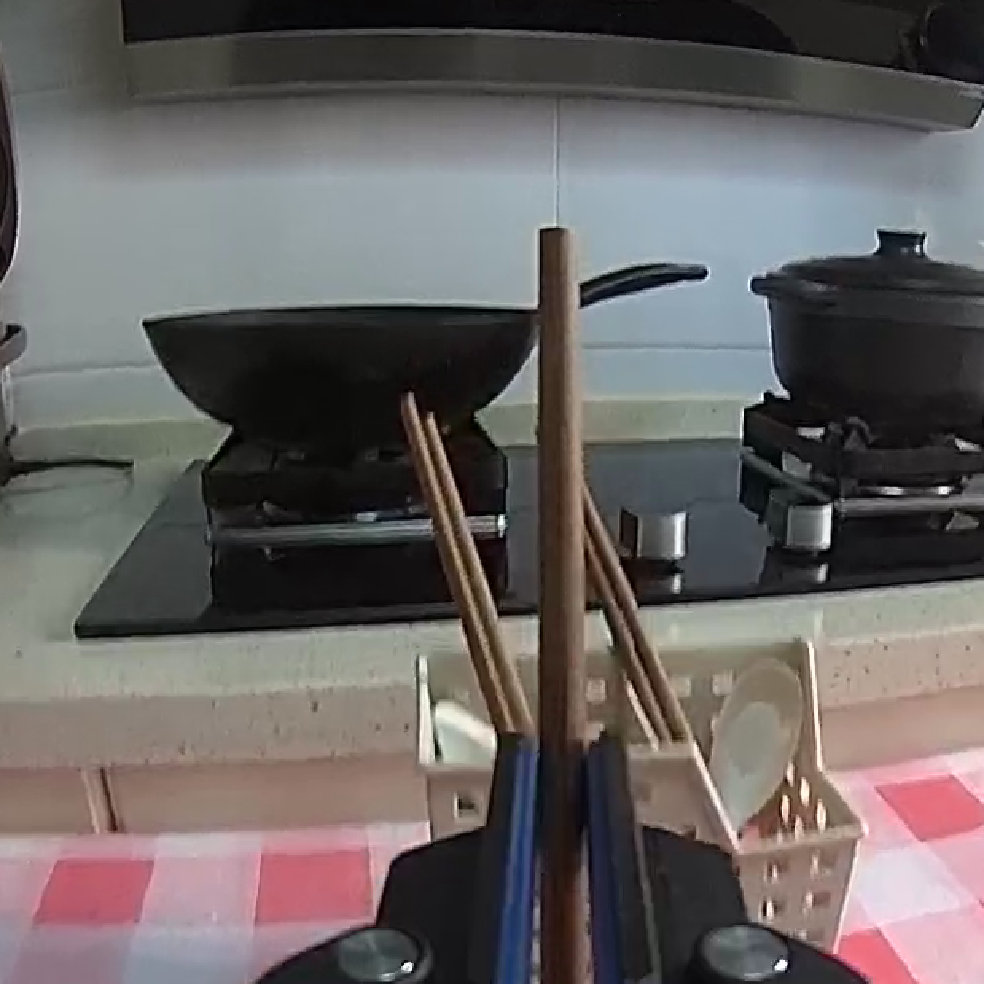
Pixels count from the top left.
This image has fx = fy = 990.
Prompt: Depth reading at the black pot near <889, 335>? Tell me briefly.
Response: Close to 28.5 inches.

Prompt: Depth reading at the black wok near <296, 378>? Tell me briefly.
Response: Close to 24.8 inches.

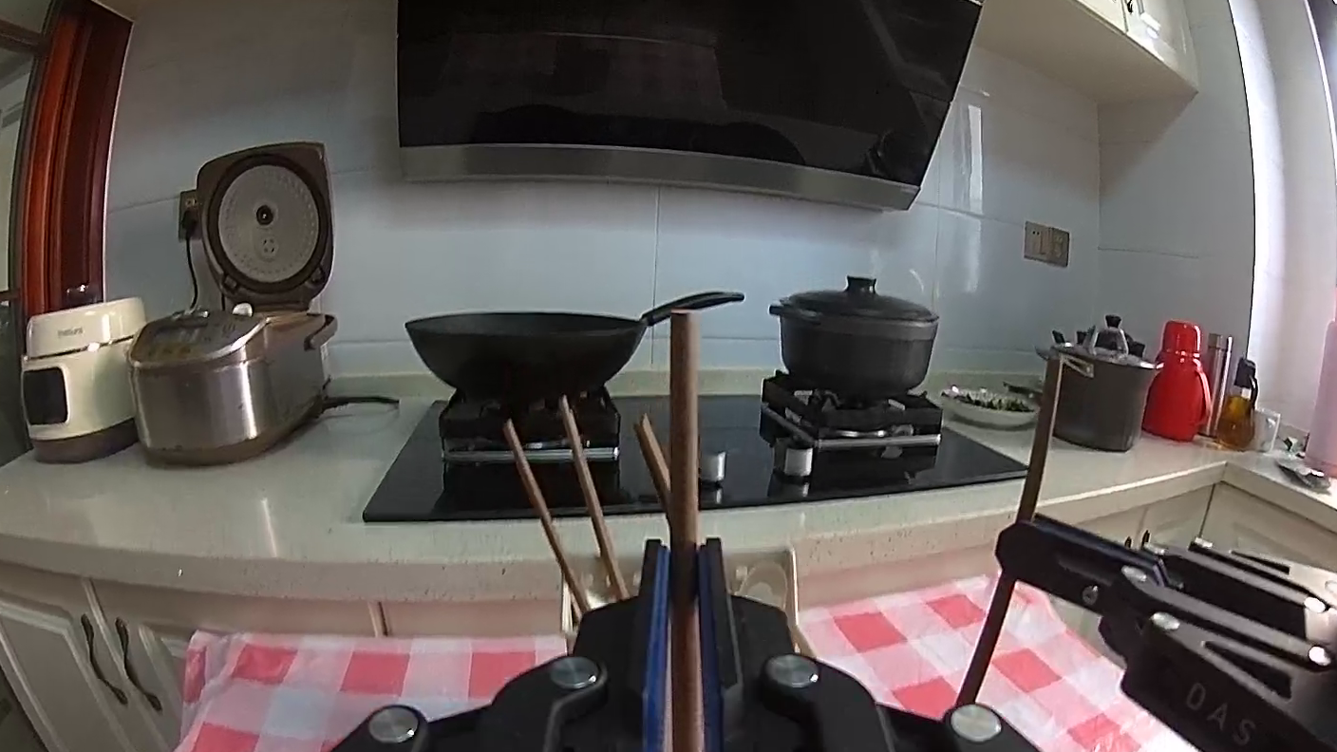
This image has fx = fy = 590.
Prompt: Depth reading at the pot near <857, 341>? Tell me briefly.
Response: Close to 28.9 inches.

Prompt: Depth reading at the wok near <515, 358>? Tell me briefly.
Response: Close to 24.3 inches.

